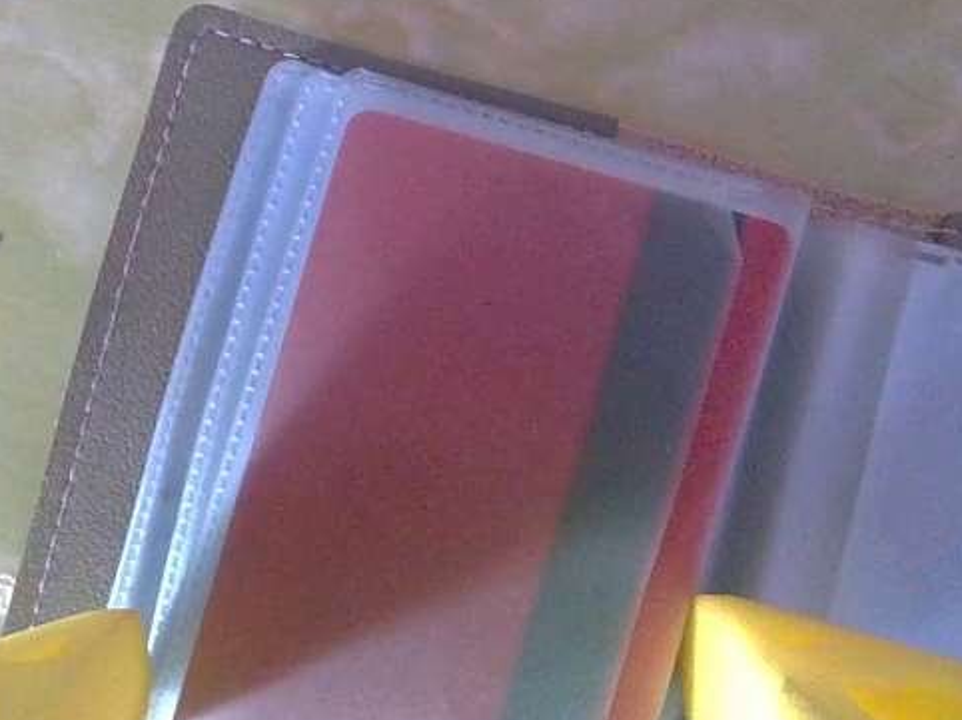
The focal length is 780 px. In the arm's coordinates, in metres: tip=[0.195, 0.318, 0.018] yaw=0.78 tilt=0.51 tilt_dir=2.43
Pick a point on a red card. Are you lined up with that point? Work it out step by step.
Red card: pixel (436, 457)
Where the gripper would land: (415, 642)
Offset right in the picture ≈ 0.003 m
Offset up in the picture ≈ 0.022 m
Picture right, in the arm's axes = (cos(yaw), sin(yaw)) = (cos(0.78), sin(0.78)) = (0.711, 0.703)
Picture up, in the arm's axes = (-sin(yaw), cos(yaw)) = (-0.703, 0.711)
Move = offset right × picture right + offset up × picture up = 0.003 × (0.711, 0.703) + 0.022 × (-0.703, 0.711) = (-0.013, 0.018) m
Target = tip + move = (0.195, 0.318) + (-0.013, 0.018) = (0.182, 0.336) m
Distance to move = √((-0.013)² + 0.018²) = 0.022 m
Lined up (within 0.02 m)? 0.022 ≥ 0.02, so no
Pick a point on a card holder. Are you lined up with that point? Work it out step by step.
Card holder: pixel (126, 318)
Where the gripper would land: (415, 642)
Offset right in the picture ≈ -0.038 m
Offset up in the picture ≈ 0.041 m
Picture right, in the arm's axes = (cos(yaw), sin(yaw)) = (cos(0.78), sin(0.78)) = (0.711, 0.703)
Picture up, in the arm's axes = (-sin(yaw), cos(yaw)) = (-0.703, 0.711)
Move = offset right × picture right + offset up × picture up = -0.038 × (0.711, 0.703) + 0.041 × (-0.703, 0.711) = (-0.056, 0.002) m
Target = tip + move = (0.195, 0.318) + (-0.056, 0.002) = (0.139, 0.320) m
Distance to move = √((-0.056)² + 0.002²) = 0.056 m
Lined up (within 0.02 m)? 0.056 ≥ 0.02, so no
